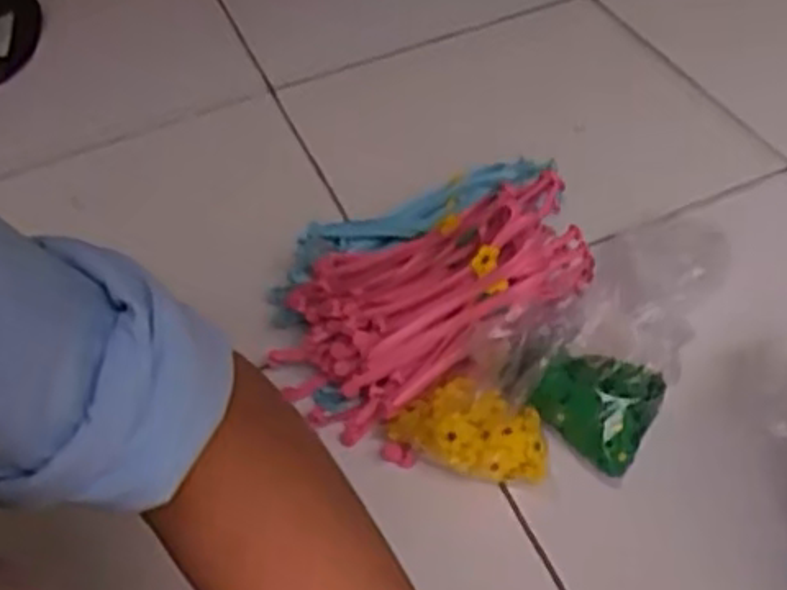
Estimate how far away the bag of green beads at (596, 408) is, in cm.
72.2
